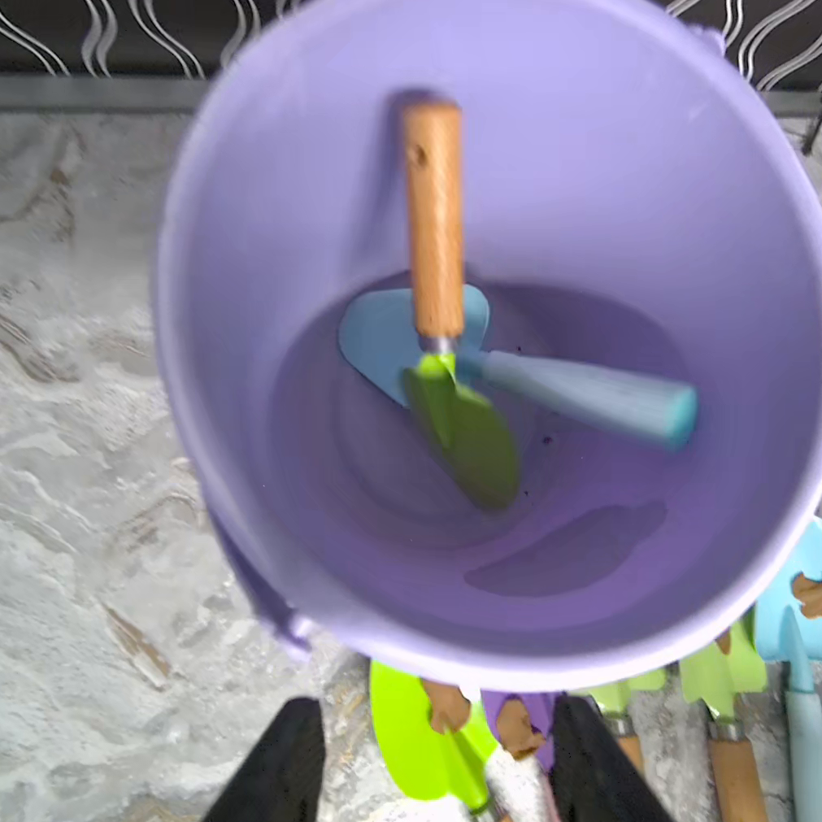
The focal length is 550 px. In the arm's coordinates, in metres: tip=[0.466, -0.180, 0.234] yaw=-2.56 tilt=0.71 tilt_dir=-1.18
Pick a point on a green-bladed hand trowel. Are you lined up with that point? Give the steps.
Green-bladed hand trowel: at (436, 763)
Spot straight below the gripper: (417, 680)
Error right in the image ≈ 0.030 m
Error up in the image ≈ -0.074 m
Image right, in the arm's axes = (cos(yaw), sin(yaw)) = (cos(-2.56), sin(-2.56)) = (-0.836, -0.549)
Image up, in the arm's axes = (-sin(yaw), cos(yaw)) = (0.549, -0.836)
Move = error right × image right + error up × image up = 0.030 × (-0.836, -0.549) + (-0.074) × (0.549, -0.836) = (-0.066, 0.045) m
New position = tip + move = (0.466, -0.180) + (-0.066, 0.045) = (0.400, -0.135) m
Length of the move = √((-0.066)² + 0.045²) = 0.080 m
Lined up (within 0.02 m)? 0.080 ≥ 0.02, so no
